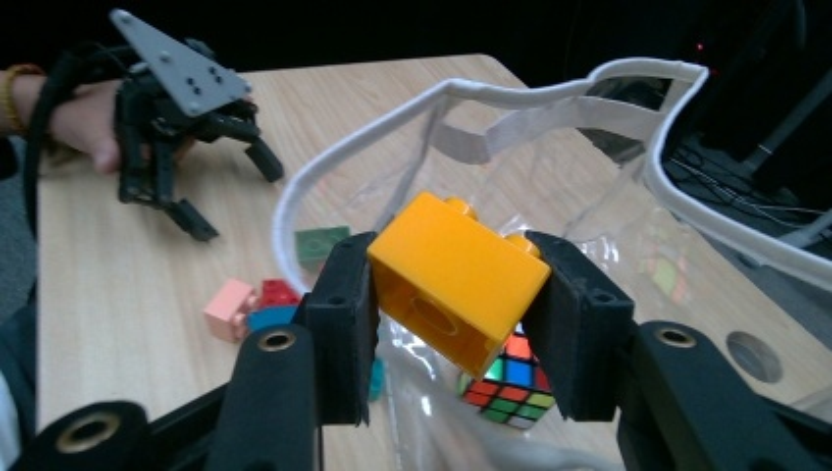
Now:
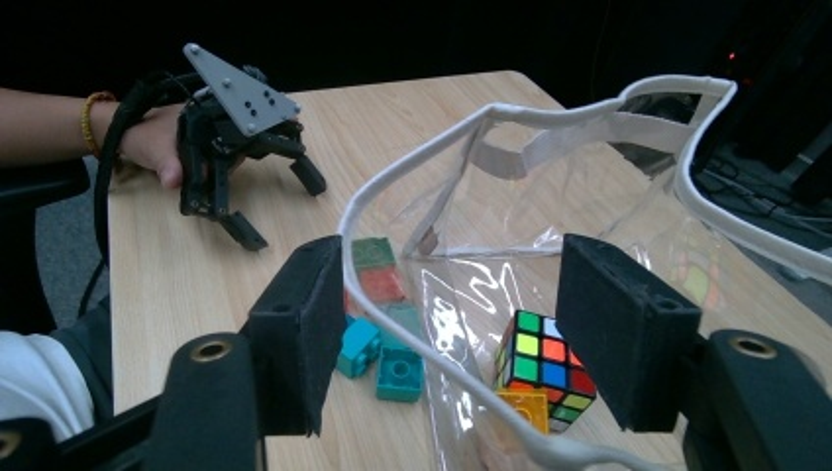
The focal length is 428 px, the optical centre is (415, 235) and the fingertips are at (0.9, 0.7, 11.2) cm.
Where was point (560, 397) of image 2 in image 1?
[524, 396]
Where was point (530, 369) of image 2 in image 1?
[495, 368]
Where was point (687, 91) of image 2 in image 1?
[658, 75]
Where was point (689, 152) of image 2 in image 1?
[659, 139]
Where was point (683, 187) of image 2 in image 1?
[653, 175]
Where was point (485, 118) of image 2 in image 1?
[444, 95]
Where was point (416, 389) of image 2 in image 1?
[377, 388]
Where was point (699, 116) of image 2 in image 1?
[670, 102]
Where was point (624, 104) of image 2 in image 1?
[594, 87]
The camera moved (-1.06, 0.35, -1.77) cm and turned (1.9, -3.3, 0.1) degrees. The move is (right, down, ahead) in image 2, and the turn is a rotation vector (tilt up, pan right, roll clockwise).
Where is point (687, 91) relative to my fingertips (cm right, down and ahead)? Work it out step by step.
In image 1: (658, 75)
Lens distortion: small
Corrected for the turn = (658, 75) rotated by (-1.9, 3.3, -0.1) degrees = (688, 85)
Disparity in y = 85 - 91 = -6 px, too small to triangulate
Estimated depth ≈ 27.3 cm
Right of the camera ≈ 17.6 cm
Down from the camera ≈ -9.3 cm
From the fingertips = (right, down, depth) - fingertips = (17.6, -9.3, 27.3) - (0.9, 0.7, 11.2) = (16.7, -10.0, 16.1) cm
Would closing now pinch that exact spot? no
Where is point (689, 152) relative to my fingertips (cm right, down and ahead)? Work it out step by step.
In image 1: (659, 139)
Lens distortion: small
Corrected for the turn = (659, 139) rotated by (-1.9, 3.3, -0.1) degrees = (691, 150)
Disparity in x = 691 - 689 = 2 px, too small to triangulate
Estimated depth ≈ 23.0 cm
Right of the camera ≈ 14.9 cm
Down from the camera ≈ -4.5 cm
From the fingertips = (right, down, depth) - fingertips = (14.9, -4.5, 23.0) - (0.9, 0.7, 11.2) = (14.0, -5.2, 11.8) cm
Would closing now pinch that exact spot? no
